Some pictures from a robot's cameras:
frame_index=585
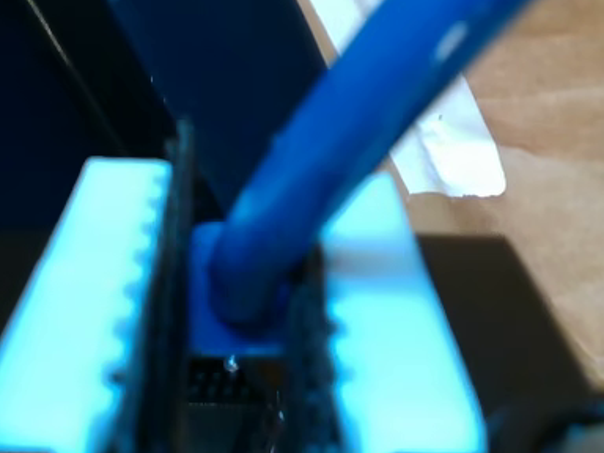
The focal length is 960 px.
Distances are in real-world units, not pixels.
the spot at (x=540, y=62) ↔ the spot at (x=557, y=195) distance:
7 centimetres.
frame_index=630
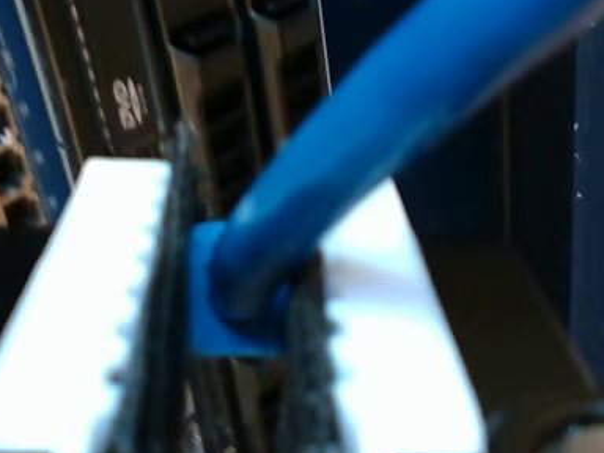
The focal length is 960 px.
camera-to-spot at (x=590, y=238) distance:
42 centimetres.
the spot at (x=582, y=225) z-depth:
42 centimetres.
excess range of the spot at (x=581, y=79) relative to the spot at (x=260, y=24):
16 centimetres.
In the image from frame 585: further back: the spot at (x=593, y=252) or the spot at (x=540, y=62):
The spot at (x=593, y=252).
